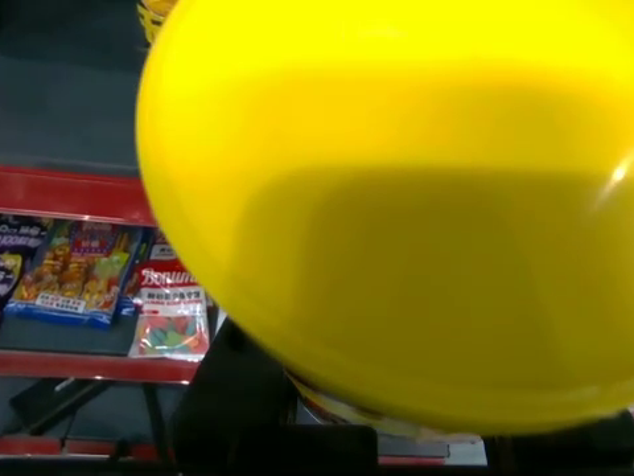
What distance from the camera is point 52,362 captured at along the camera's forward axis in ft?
2.305

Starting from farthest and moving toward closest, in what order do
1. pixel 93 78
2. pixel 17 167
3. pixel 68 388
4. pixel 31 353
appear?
1. pixel 68 388
2. pixel 31 353
3. pixel 93 78
4. pixel 17 167

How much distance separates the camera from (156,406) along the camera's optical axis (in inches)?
40.53

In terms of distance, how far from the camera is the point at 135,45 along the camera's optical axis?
486mm

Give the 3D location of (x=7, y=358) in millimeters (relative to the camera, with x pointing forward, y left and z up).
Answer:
(699, 478, -187)

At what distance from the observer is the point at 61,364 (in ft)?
2.308

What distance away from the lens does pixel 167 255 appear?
777 millimetres

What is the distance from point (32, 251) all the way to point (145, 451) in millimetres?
507

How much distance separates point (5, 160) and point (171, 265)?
1.316 ft

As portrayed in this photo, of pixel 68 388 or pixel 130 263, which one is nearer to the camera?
pixel 130 263

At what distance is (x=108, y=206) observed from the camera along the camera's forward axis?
1.201 ft

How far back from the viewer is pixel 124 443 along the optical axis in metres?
0.991

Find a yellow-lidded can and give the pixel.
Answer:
(451,200)

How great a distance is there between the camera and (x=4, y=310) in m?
0.716

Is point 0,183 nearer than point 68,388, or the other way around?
point 0,183

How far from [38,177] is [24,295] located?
453 millimetres

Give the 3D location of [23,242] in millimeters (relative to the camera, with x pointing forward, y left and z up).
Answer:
(790, 514, -8)

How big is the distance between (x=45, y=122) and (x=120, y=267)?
400mm
